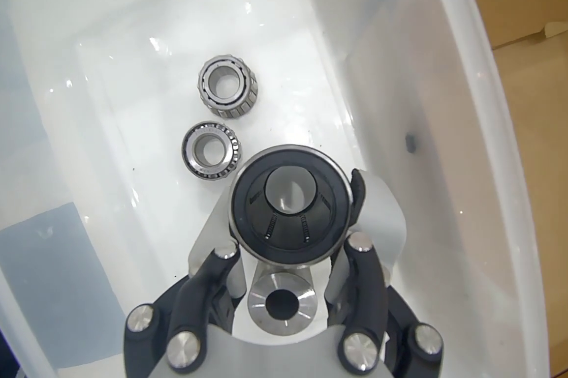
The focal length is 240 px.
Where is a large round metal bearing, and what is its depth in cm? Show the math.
Position in the image: (228, 85)
Edge pixels: (206, 62), (248, 110)
Size in pixels = √((248 − 206)² + (110 − 62)²) = 64 px
Actual size ≈ 3.9 cm
Distance = focal length × actual size / size in pixels = 240 × 3.9 / 64 = 14.6 cm
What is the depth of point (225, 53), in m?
0.158
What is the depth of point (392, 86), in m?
0.109
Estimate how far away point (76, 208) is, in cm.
17.2
